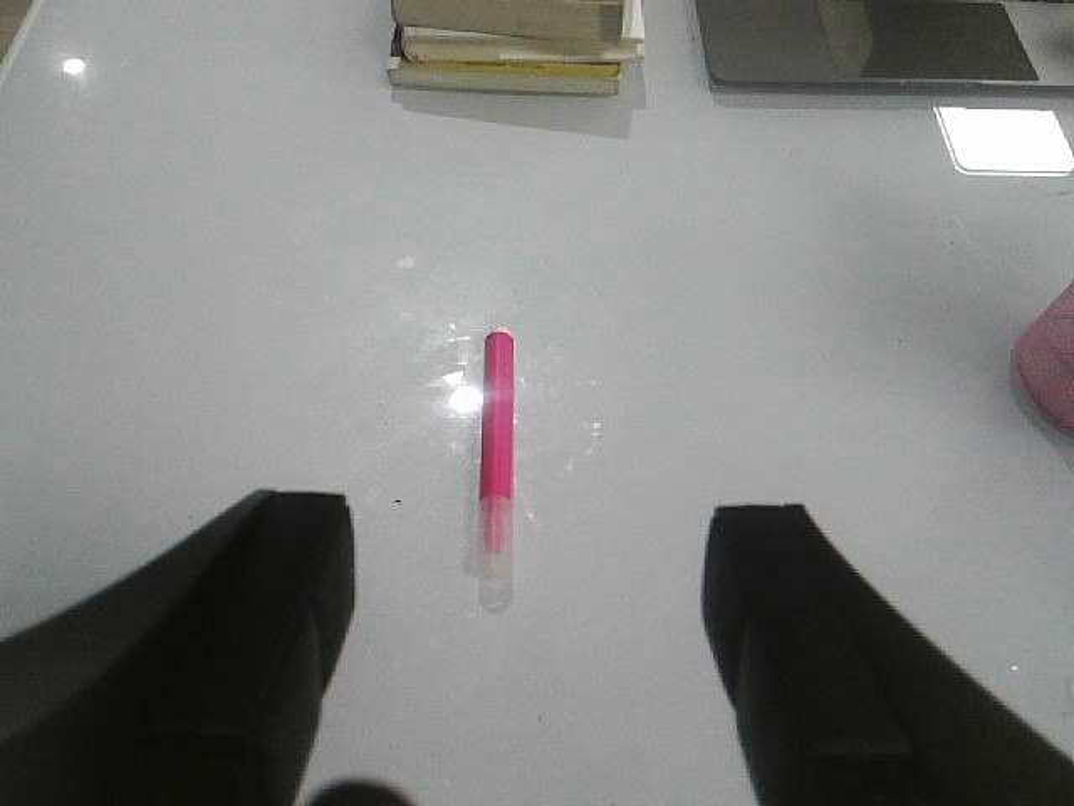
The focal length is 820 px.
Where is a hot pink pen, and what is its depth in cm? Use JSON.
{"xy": [497, 415], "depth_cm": 40.9}
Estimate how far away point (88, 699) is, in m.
0.069
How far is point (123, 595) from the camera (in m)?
0.084
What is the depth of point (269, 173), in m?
0.507
